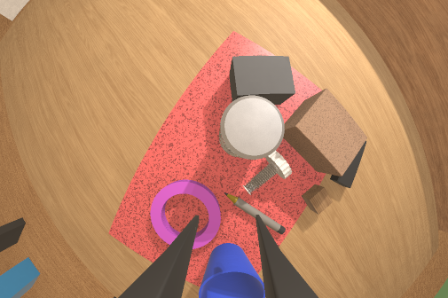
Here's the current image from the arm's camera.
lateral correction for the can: Right
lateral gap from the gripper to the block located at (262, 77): Right: 4.3 centimetres
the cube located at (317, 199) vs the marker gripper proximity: The marker
